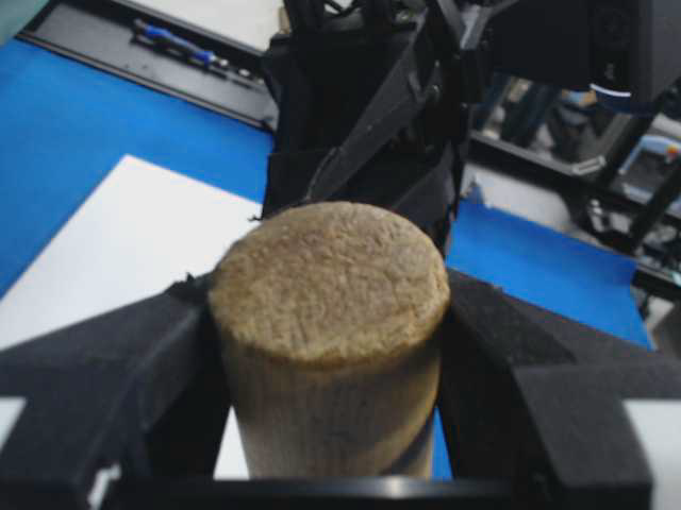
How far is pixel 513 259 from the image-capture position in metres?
0.658

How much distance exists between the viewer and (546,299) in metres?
0.627

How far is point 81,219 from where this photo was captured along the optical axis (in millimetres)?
494

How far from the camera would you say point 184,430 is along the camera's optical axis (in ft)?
0.398

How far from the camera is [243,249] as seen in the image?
13.1 cm

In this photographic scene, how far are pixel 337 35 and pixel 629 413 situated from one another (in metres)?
0.215

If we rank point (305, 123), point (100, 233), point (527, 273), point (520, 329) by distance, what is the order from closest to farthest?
point (520, 329) < point (305, 123) < point (100, 233) < point (527, 273)

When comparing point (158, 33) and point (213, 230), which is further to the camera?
point (158, 33)

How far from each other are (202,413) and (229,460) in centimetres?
27.4

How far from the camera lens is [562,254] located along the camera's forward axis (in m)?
0.689

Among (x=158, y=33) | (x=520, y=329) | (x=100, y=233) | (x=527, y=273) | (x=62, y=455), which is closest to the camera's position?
(x=62, y=455)

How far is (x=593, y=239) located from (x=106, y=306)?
0.539 metres

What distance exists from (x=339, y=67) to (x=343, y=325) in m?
0.168

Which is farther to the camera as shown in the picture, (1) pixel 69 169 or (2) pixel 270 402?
(1) pixel 69 169

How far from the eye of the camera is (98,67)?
657 millimetres

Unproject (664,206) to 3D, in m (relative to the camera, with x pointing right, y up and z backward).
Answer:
(0.366, 0.048, -0.738)

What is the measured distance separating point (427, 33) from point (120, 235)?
12.25 inches

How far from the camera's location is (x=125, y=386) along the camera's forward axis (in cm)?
9.0

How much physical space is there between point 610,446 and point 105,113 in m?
0.601

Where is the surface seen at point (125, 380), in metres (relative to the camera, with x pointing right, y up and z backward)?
(-0.028, -0.018, -0.091)

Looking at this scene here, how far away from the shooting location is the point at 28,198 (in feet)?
1.626

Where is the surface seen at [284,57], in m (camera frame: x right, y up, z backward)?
(-0.018, 0.078, -0.272)

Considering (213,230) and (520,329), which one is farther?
(213,230)
